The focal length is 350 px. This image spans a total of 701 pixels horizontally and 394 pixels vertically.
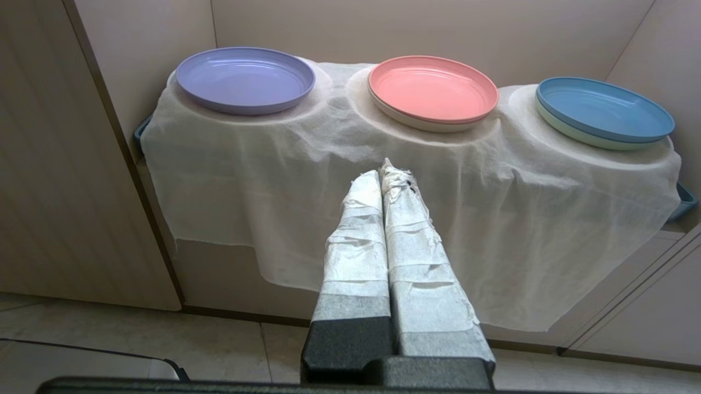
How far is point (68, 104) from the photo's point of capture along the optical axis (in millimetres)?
406

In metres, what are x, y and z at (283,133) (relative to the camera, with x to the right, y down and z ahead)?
(-0.090, -0.087, 0.466)

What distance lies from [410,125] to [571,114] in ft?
0.915

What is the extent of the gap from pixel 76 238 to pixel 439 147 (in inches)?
23.51

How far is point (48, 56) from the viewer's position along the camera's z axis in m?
0.367

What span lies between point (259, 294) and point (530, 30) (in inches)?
28.53

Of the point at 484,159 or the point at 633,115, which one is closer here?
the point at 484,159

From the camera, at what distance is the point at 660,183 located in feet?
1.618

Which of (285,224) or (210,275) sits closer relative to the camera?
(285,224)

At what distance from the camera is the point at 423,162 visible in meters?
0.476

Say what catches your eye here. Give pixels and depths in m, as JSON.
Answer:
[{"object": "pink plate", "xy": [432, 88], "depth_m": 0.567}, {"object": "blue plate", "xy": [605, 108], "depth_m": 0.584}, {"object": "lilac plate", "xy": [246, 80], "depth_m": 0.545}]

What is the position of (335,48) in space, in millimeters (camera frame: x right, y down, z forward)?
(-34, -305, 712)

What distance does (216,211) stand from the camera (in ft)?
1.733

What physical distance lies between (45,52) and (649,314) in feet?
3.382

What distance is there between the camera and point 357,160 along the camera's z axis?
1.567 ft

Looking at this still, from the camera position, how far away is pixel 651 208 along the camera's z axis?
50.3 cm

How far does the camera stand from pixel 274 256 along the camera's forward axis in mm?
536

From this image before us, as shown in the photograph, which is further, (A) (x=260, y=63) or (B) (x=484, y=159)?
(A) (x=260, y=63)
